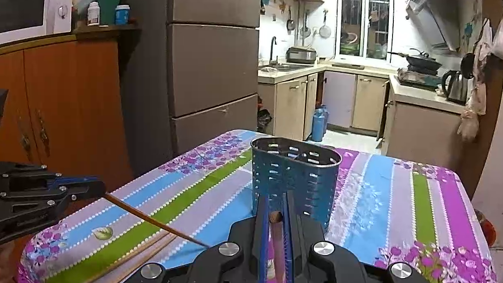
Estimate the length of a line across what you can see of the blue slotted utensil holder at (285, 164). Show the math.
Actual size ≈ 13.7 cm
Edge pixels: (252, 173), (334, 190)
Size in the image = sqrt((334 - 252)^2 + (190 - 173)^2) = 84 px
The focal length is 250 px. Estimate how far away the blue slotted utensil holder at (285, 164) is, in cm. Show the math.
Depth = focal length * actual size / size in the image = 250 * 13.7 / 84 = 40.8 cm
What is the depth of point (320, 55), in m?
3.333
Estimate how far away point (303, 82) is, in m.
2.253
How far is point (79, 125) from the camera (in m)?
0.741
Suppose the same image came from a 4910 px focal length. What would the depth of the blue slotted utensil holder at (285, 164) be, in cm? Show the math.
Depth = focal length * actual size / size in the image = 4910 * 13.7 / 84 = 800.8 cm
